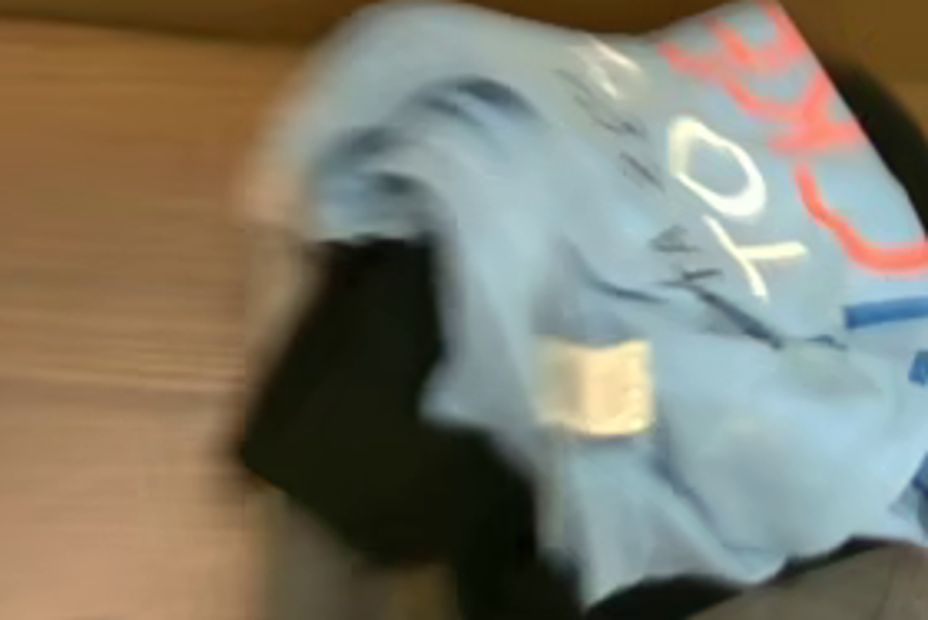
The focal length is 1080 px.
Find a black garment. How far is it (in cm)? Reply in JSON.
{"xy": [409, 485], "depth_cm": 33.7}
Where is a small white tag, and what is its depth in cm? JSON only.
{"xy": [601, 392], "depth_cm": 30.2}
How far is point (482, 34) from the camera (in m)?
0.339
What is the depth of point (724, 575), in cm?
33.6
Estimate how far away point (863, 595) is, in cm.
37.9
